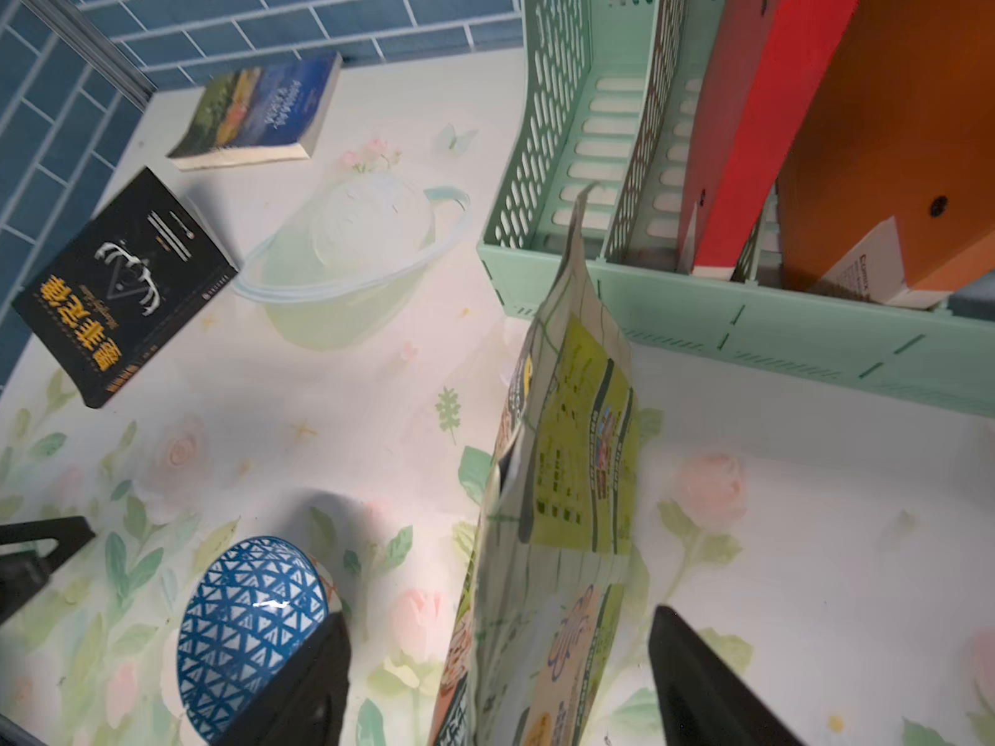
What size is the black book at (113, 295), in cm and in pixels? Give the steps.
Physical size: about 21.5 cm
Endpoints: (53, 355), (194, 217)
Size in the image = sqrt((194 - 53)^2 + (355 - 217)^2) = 197 px
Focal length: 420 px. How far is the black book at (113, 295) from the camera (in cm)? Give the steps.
Distance = focal length * physical size / size in the image = 420 * 21.5 / 197 = 45.8 cm
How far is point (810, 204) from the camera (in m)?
0.285
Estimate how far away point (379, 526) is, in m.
0.341
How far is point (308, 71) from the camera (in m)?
0.545
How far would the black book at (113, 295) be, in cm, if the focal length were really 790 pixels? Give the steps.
Distance = focal length * physical size / size in the image = 790 * 21.5 / 197 = 86.2 cm
